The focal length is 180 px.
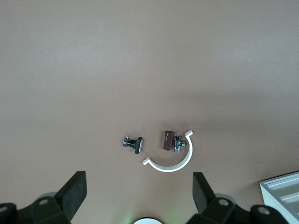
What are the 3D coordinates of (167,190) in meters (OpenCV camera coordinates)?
(0.063, 0.281, 0.666)

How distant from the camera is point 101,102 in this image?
59.3 centimetres

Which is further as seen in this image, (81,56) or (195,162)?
(195,162)

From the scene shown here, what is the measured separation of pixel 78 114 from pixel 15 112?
8.40 inches

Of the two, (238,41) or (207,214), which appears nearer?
(207,214)

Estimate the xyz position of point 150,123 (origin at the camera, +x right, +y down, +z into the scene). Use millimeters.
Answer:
(-1, 32, 608)

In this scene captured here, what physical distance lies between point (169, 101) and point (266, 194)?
455 millimetres

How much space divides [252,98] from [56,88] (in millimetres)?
636

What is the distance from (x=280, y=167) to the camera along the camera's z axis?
25.32 inches

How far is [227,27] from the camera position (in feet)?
1.759

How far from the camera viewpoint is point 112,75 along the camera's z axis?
0.573m

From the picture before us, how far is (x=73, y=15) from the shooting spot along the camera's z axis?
0.532 meters

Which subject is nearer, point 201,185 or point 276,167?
point 201,185

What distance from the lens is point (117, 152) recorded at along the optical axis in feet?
2.077

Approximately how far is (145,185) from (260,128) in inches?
17.68

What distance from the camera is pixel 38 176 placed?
25.87 inches

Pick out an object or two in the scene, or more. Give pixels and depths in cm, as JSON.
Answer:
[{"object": "small black clip", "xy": [134, 143], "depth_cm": 60.6}]

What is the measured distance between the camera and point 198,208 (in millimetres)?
136
